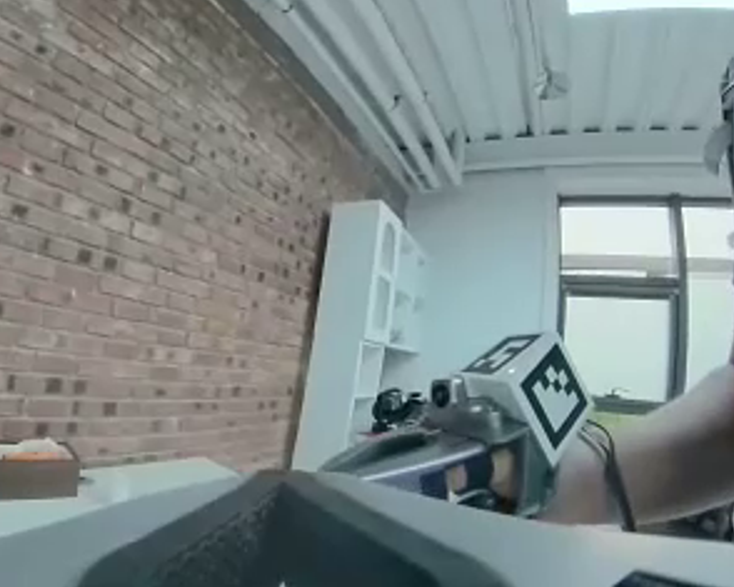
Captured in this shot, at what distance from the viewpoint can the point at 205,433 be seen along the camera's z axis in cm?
116.9

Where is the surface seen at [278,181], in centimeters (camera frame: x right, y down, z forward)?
(-36.2, -47.8, 151.4)

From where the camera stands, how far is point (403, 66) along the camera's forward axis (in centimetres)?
165.9

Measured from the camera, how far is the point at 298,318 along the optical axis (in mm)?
1678

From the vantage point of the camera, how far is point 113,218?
2.745 ft

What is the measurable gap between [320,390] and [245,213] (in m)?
0.80

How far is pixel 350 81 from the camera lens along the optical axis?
1.79 meters

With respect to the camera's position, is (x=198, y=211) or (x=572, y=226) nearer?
(x=198, y=211)

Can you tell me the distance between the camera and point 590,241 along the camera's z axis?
2.86 metres

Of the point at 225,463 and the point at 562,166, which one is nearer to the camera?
the point at 225,463

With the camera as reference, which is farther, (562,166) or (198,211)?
(562,166)

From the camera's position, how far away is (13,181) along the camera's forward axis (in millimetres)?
582

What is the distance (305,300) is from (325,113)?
3.347ft

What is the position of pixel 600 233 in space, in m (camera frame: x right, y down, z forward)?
(1.853, -0.449, 2.858)

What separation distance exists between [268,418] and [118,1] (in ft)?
5.25

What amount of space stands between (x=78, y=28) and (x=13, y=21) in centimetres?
18.4

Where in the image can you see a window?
(615,315)

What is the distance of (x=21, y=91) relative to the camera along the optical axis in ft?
1.85
